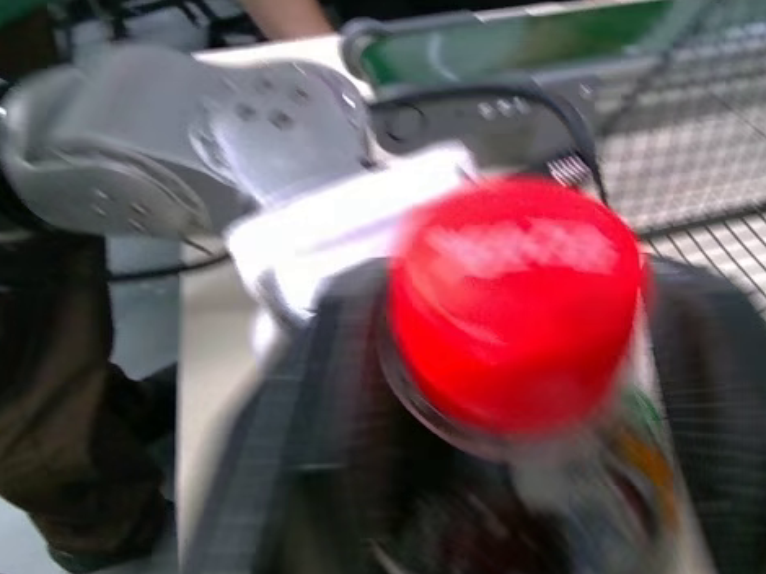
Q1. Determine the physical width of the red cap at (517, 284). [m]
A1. 0.03 m

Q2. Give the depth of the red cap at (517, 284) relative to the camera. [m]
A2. 0.07 m

